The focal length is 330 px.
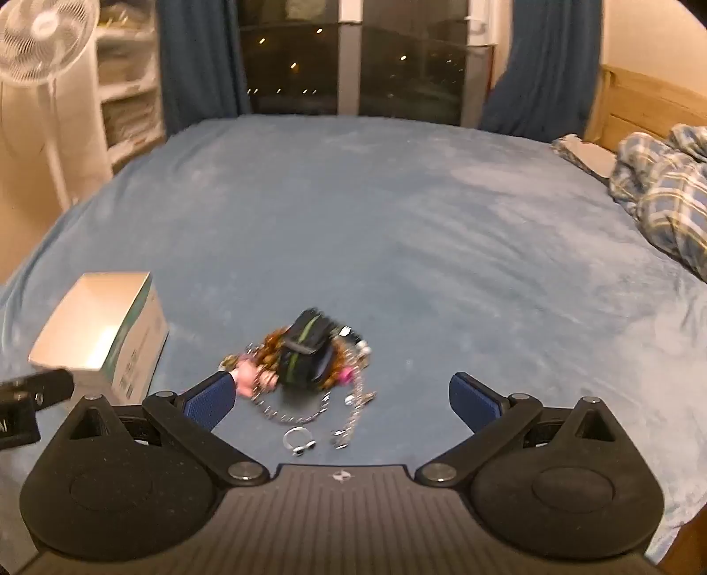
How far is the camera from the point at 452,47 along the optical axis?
1.265m

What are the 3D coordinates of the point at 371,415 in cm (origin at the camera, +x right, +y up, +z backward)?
(2.2, -9.2, -24.8)

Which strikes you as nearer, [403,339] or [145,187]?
[403,339]

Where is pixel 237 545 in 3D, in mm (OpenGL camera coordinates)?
(-16, -37, -37)

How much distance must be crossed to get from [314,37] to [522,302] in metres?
1.489

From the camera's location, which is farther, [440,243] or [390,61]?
[390,61]

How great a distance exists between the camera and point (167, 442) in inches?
2.65

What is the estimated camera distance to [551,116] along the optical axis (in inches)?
48.61

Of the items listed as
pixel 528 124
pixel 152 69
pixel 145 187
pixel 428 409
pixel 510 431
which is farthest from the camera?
pixel 528 124

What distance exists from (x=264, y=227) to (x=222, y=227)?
0.070 m

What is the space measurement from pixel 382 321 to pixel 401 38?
1563mm

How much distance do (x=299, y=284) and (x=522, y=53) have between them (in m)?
1.662

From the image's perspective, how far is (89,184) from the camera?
85.1cm

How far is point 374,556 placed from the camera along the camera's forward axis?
3.7 centimetres

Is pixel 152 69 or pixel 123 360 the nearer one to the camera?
pixel 123 360

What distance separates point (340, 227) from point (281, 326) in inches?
10.40

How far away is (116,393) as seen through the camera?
0.173 meters

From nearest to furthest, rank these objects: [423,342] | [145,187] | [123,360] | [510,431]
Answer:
[510,431] < [123,360] < [423,342] < [145,187]

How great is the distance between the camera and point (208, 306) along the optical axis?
1.110 feet

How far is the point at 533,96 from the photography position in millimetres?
1177

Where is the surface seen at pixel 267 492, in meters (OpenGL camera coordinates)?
(-0.014, -0.035, -0.050)

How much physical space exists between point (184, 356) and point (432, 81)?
1.693 m

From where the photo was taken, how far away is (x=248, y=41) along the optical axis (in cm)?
116.4
